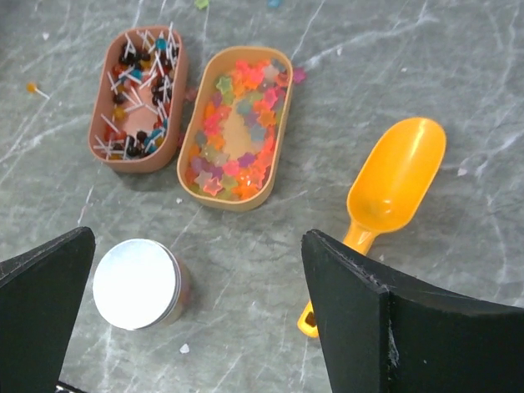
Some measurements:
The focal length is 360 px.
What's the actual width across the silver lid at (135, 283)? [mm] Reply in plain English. Side to side, the width of the silver lid at (135, 283) is about 80 mm.
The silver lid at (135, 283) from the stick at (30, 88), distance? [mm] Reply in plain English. The actual distance between the silver lid at (135, 283) and the stick at (30, 88) is close to 356 mm.
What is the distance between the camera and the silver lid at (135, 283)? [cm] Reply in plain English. The camera is separated from the silver lid at (135, 283) by 33.4 cm.
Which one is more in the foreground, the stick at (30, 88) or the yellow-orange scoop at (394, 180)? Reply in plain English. The stick at (30, 88) and the yellow-orange scoop at (394, 180) differ in depth, and the closer of them is the yellow-orange scoop.
